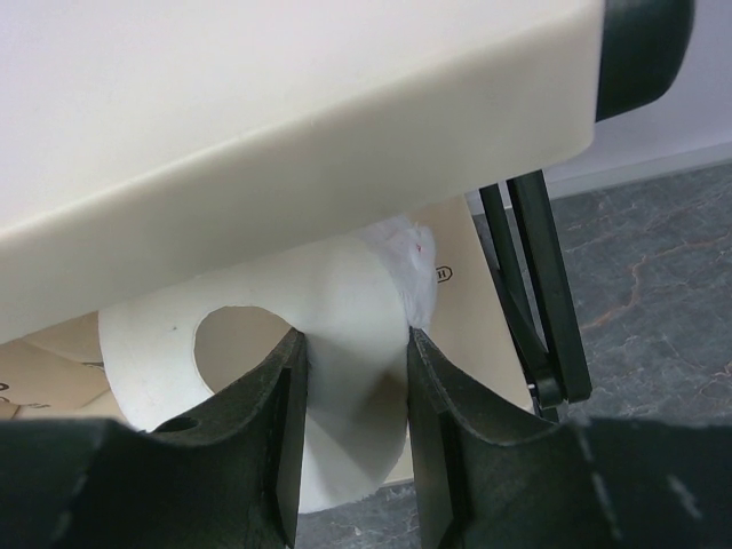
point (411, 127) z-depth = 54 millimeters
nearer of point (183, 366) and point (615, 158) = Point (183, 366)
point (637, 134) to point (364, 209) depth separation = 413 millimeters
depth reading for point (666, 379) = 404 millimeters
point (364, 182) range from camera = 60 millimeters
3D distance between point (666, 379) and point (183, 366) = 428 millimeters
